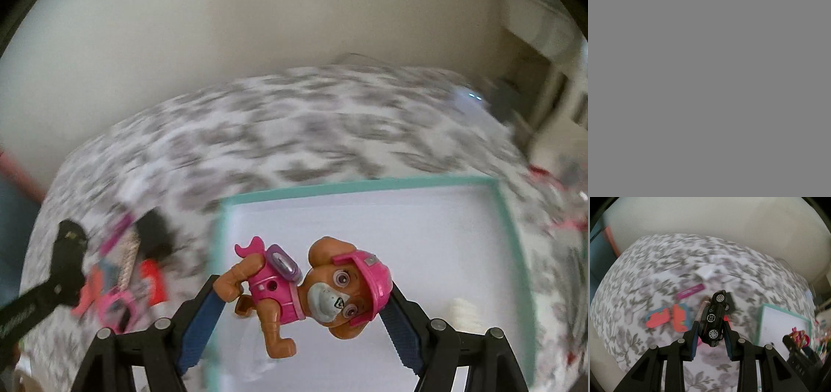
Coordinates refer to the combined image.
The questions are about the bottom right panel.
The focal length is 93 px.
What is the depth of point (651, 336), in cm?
19.6
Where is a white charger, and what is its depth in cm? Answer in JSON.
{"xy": [706, 273], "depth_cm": 26.1}
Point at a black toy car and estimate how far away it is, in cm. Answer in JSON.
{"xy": [713, 320], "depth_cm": 10.3}
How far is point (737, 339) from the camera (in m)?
0.081
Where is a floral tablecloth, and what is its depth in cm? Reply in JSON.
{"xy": [649, 272], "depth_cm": 28.9}
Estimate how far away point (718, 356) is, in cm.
19.0
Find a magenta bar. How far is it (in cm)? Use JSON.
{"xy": [691, 291], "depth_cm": 25.0}
